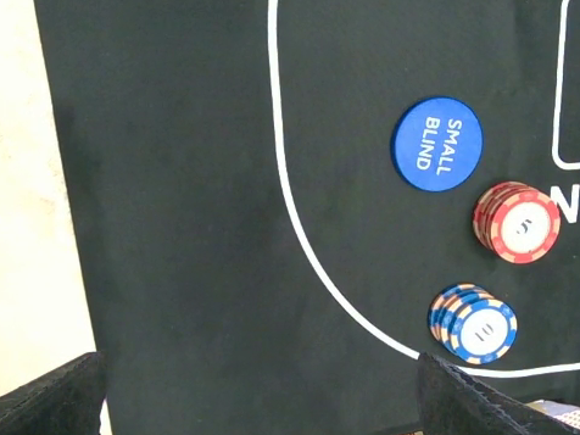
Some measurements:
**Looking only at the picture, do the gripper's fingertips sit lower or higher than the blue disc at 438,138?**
lower

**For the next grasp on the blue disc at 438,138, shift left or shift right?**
right

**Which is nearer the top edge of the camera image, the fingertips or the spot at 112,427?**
the fingertips

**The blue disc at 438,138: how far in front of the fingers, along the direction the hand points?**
15.6 centimeters

